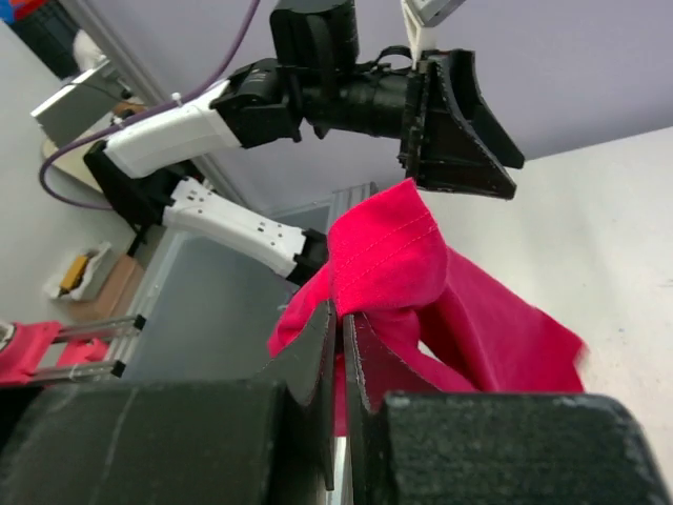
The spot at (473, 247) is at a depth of 27 in.
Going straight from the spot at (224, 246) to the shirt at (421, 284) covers 34 in.
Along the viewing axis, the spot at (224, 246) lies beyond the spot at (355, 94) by 23 in.
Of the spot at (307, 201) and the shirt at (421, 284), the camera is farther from the spot at (307, 201).
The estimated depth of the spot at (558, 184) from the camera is 27 in.
